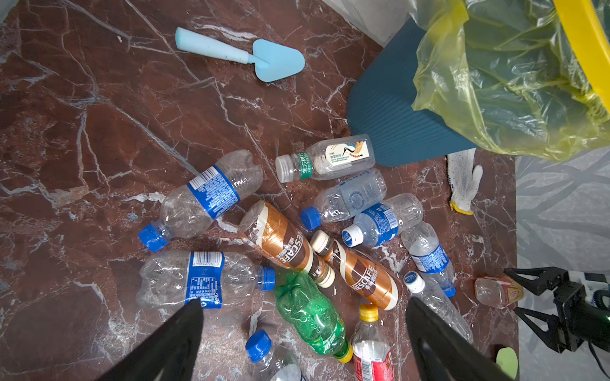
> When resizing the outline of the blue cap near (259, 343) to match the blue-capped bottle near (198, 201), would a scale factor below 1 be an error?
yes
> If your gaze crosses the photo side to side and lands on the blue-capped bottle near (198, 201) later than the green bottle near (306, 308), which edge is it heading toward, right or left?
left
> For someone facing the camera, would it be right to tell them the green bottle near (306, 308) is on their left compared to the blue-capped bottle near (198, 201)?
yes
> Would the trowel need a longer hook than the blue-capped bottle near (198, 201) to pull it in to the camera?
yes
